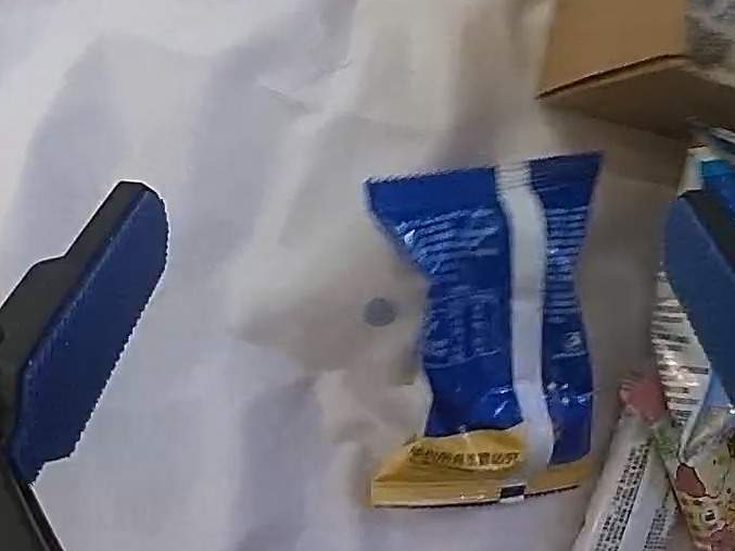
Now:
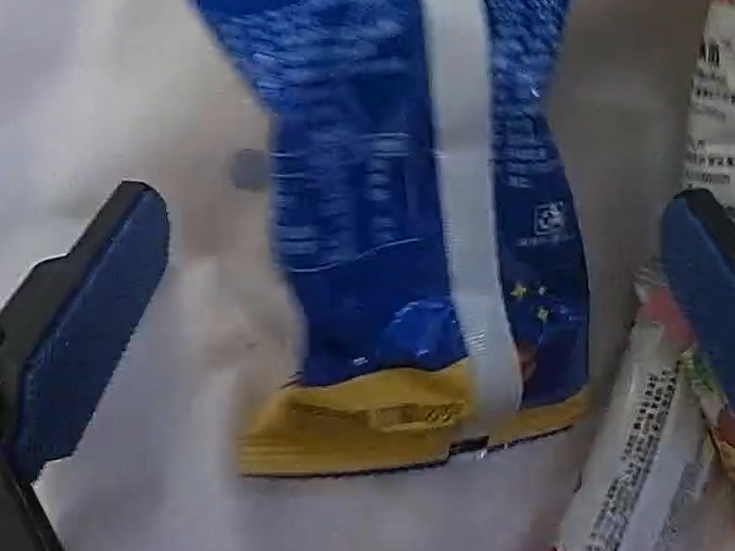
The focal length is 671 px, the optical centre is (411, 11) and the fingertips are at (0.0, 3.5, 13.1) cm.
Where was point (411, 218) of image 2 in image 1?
[494, 339]
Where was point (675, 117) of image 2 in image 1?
[649, 286]
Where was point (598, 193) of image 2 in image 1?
[600, 331]
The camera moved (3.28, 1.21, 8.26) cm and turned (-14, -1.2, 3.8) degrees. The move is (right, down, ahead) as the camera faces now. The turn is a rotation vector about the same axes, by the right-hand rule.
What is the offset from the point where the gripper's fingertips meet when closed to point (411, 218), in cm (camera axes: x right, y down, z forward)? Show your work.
Match in image 1: (494, 339)
Lens distortion: too large to triangulate
Estimated depth ~ 10.7 cm
Right of the camera = (x - centre x) * depth / focal length = (411 - 411) * 10.7 / 671 = 0.0 cm
Down from the camera = (y - centre y) * depth / focal length = (218 - 11) * 10.7 / 671 = 3.3 cm
From the fingertips = (right, down, depth) - fingertips = (0.0, 3.3, 10.7) - (0.0, 3.5, 13.1) = (0.0, -0.2, -2.4) cm
Between the fingers? yes
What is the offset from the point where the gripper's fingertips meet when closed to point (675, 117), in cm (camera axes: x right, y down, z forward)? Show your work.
Match in image 1: (649, 286)
Lens distortion: too large to triangulate
Estimated depth ~ 15.1 cm
Right of the camera ~ 6.4 cm
Down from the camera ~ 2.6 cm
From the fingertips = (right, down, depth) - fingertips = (6.4, 2.6, 15.1) - (0.0, 3.5, 13.1) = (6.4, -0.9, 2.0) cm
Between the fingers? no
